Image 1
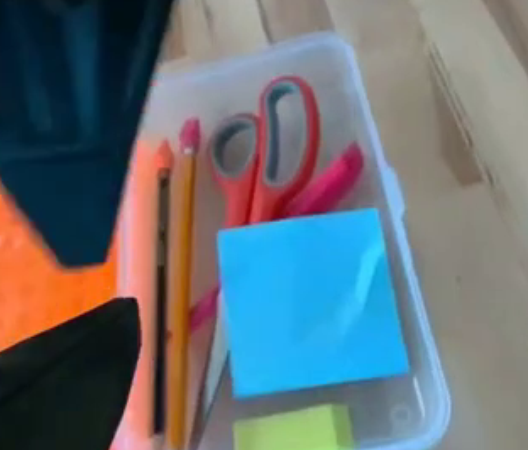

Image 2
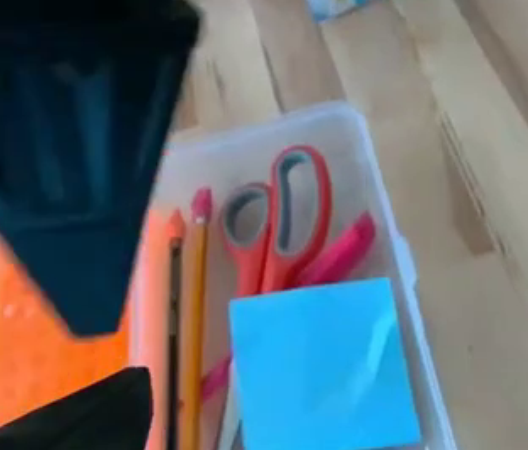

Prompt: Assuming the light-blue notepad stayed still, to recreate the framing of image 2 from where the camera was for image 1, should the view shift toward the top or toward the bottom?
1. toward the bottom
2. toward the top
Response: 2

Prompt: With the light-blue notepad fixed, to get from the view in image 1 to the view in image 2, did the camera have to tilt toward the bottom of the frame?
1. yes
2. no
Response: 2

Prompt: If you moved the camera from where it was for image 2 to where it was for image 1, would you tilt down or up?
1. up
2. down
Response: 2

